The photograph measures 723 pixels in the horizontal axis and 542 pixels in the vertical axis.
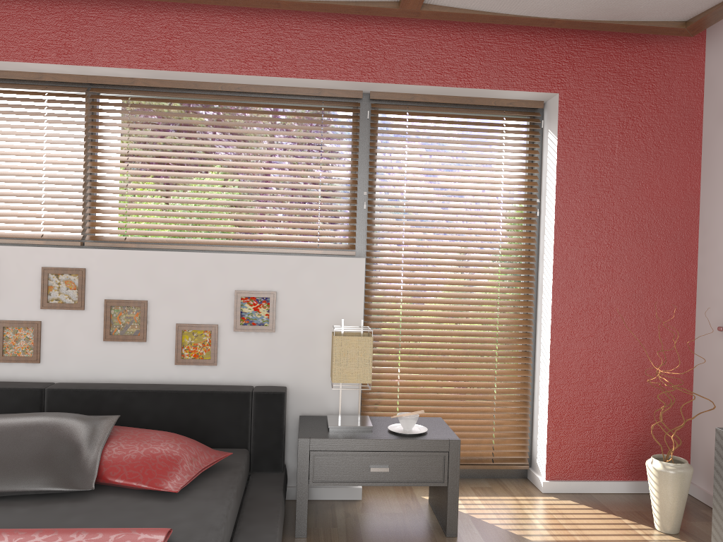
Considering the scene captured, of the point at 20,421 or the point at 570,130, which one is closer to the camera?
the point at 20,421

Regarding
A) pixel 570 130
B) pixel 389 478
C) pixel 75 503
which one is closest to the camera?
pixel 75 503

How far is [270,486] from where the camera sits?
8.94 ft

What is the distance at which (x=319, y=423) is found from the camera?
290cm

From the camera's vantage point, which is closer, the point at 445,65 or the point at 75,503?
the point at 75,503

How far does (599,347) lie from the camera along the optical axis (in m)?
3.32

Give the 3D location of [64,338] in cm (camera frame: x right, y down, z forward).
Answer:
(-142, 32, 299)

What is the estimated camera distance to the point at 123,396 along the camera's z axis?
112 inches

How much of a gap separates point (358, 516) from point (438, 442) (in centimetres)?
57

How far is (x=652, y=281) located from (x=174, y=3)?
2.85 metres

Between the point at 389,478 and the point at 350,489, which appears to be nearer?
the point at 389,478

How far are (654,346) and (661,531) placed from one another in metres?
0.96

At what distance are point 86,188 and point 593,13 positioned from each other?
265 centimetres

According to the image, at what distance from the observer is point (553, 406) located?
130 inches

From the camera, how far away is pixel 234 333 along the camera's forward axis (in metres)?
3.06

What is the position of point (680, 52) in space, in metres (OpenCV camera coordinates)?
(1.70, -1.17, 3.34)

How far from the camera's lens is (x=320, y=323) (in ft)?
10.1

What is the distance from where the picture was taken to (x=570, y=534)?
109 inches

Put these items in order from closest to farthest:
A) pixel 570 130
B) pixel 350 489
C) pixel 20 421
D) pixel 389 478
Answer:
pixel 20 421 < pixel 389 478 < pixel 350 489 < pixel 570 130

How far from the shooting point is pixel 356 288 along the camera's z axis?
3106mm

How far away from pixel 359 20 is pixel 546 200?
137 centimetres

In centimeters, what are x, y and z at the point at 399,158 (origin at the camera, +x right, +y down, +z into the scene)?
(21, -61, 340)

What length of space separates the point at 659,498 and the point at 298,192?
2.28m
